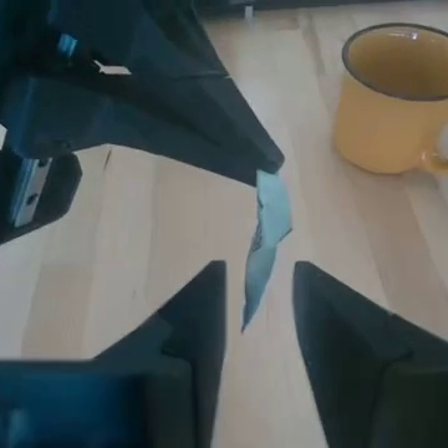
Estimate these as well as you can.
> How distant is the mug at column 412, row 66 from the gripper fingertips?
Approximately 0.341 m
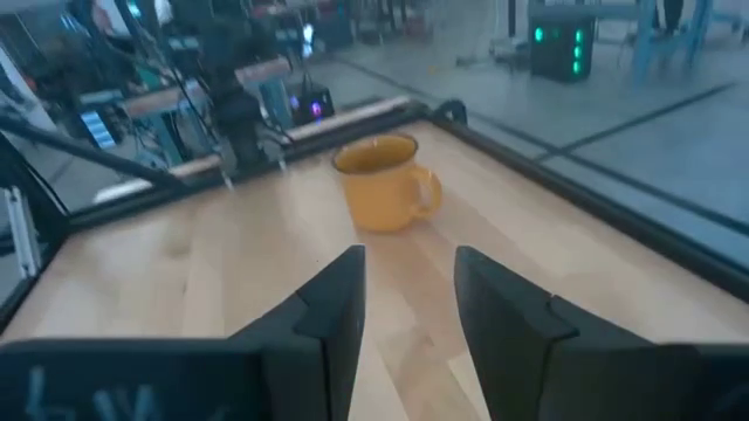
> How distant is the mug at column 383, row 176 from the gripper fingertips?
Approximately 0.335 m
